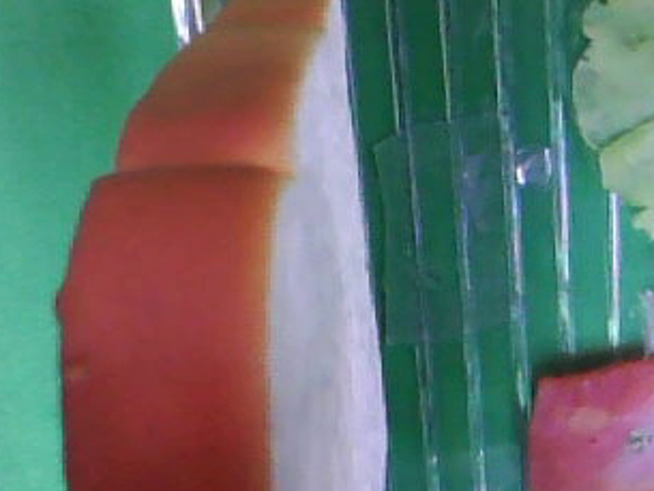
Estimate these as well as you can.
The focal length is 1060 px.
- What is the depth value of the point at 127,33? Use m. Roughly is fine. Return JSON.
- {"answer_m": 0.21}
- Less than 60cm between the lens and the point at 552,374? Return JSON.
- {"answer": true}
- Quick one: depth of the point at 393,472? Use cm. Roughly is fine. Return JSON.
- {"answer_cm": 25}
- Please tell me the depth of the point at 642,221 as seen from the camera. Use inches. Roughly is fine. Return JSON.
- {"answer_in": 9}
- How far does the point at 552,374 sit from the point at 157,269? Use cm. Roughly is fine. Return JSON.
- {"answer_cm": 16}
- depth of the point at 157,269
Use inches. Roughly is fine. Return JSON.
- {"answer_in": 4}
